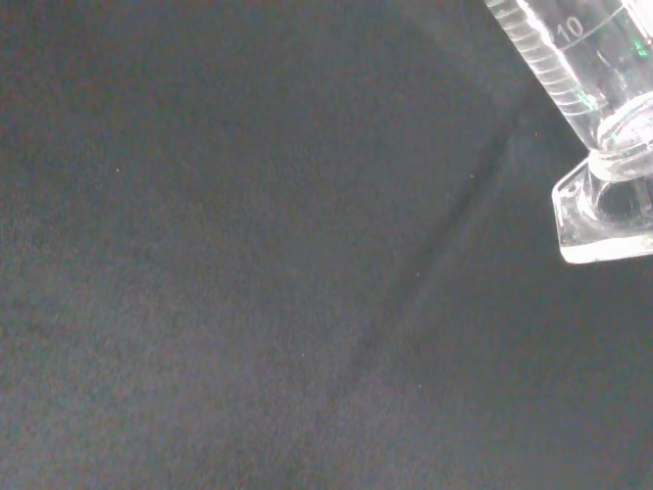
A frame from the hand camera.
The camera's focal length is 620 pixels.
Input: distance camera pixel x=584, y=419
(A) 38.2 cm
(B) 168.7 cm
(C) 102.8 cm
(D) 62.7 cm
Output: (A) 38.2 cm
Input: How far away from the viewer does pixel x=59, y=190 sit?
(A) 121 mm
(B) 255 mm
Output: (B) 255 mm
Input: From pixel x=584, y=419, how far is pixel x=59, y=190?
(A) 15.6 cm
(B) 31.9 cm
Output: (B) 31.9 cm
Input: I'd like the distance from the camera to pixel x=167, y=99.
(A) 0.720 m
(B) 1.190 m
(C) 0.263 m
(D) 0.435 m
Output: (C) 0.263 m
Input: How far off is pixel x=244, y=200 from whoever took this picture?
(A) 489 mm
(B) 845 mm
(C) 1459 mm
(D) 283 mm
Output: (D) 283 mm
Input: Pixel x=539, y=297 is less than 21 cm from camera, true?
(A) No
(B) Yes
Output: (A) No
